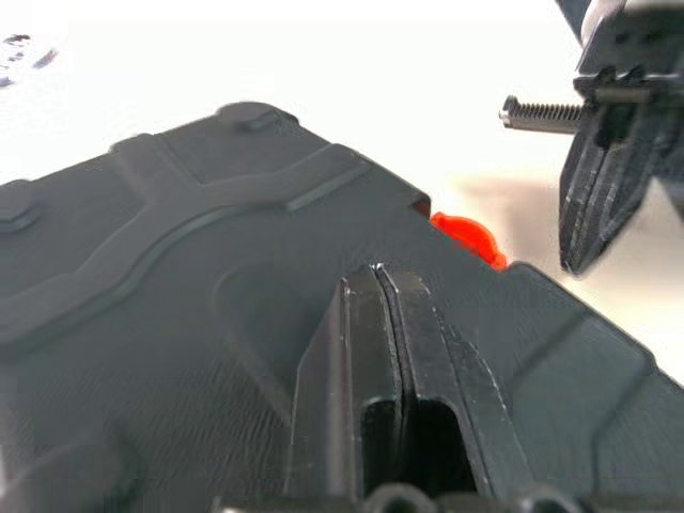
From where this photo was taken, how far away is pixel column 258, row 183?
15.9 cm.

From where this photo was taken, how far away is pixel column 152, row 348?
10.8 cm.

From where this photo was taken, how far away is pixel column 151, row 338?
11.4 cm.

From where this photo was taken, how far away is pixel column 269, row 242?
13.7 cm.

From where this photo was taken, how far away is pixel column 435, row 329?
6.9 cm.

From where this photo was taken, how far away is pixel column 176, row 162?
17.4 cm.

